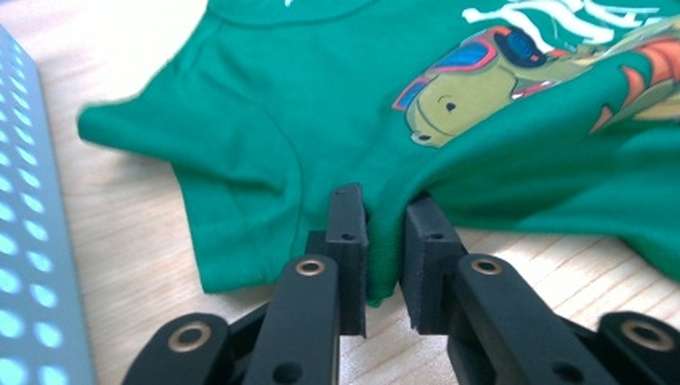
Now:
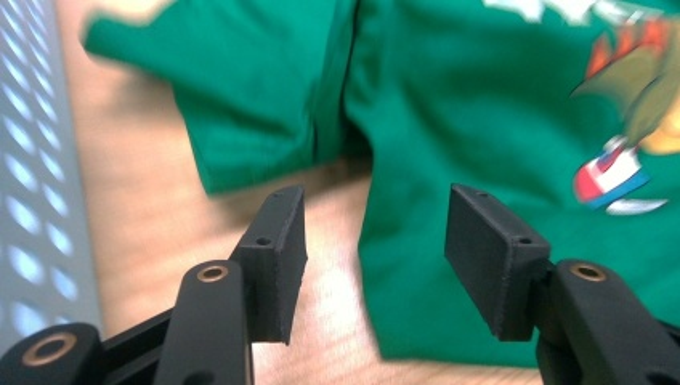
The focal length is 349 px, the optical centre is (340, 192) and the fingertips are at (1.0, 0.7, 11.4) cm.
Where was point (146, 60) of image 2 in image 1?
[132, 137]
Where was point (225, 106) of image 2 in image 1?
[220, 174]
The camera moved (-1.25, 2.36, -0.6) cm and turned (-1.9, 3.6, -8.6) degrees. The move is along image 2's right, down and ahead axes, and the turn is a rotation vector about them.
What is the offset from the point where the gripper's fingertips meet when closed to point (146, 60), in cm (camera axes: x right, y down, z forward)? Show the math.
Same point in image 1: (132, 137)
Lens distortion: small
Without the rotation = (132, 137) rotated by (1.9, -3.6, 8.6) degrees = (112, 89)
Parallax in x = 112 - 146 = -34 px
Pixels from centre = 112 - 340 = -228 px
Depth = (focal length × move right - pixels from centre × move ahead) / parallax = (349 × (-1.25) - (-228) × (-0.6)) / (-34) = (-436.25 - 136.8) / (-34) = -573.05 / (-34) = 16.9 cm
Right of the camera ≈ -9.5 cm
Down from the camera ≈ -6.5 cm
Offset = (right, down, depth) - fingertips = (-9.5, -6.5, 16.9) - (1.0, 0.7, 11.4) = (-10.5, -7.2, 5.5) cm
Is that point where the fingertips would close? no
